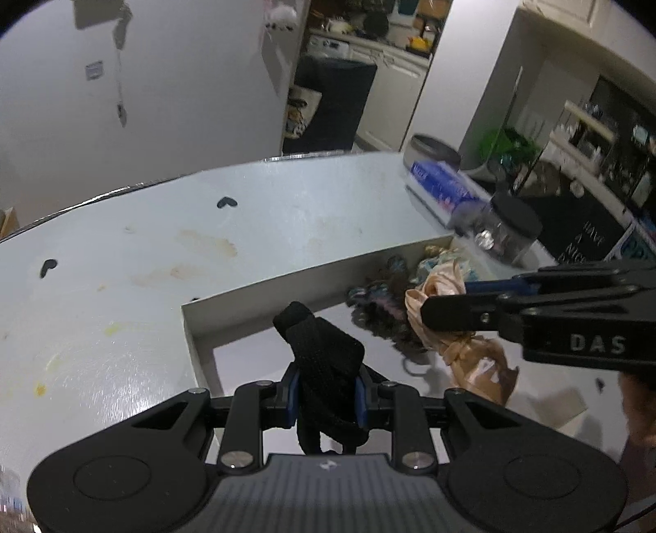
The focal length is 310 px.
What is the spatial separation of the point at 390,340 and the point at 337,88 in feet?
3.812

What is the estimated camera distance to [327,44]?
199.8 cm

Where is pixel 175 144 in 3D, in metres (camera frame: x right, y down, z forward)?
(-0.516, -0.527, 0.850)

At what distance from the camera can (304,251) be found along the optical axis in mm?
350

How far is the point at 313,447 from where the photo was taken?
13.5cm

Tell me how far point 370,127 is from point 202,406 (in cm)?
246.1

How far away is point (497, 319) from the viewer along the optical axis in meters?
0.125

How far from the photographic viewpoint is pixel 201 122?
2.774 feet

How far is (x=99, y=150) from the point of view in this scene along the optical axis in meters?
0.693

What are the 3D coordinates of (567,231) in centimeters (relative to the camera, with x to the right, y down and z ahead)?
(120.8, -33.9, 115.5)

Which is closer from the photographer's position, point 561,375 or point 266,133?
point 561,375

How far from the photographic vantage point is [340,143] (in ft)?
4.241

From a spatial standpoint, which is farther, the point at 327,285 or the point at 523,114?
the point at 523,114

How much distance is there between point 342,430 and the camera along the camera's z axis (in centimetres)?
12.6

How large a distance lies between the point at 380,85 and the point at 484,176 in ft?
3.428

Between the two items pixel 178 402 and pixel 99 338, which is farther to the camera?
pixel 99 338

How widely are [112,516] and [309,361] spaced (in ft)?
0.342

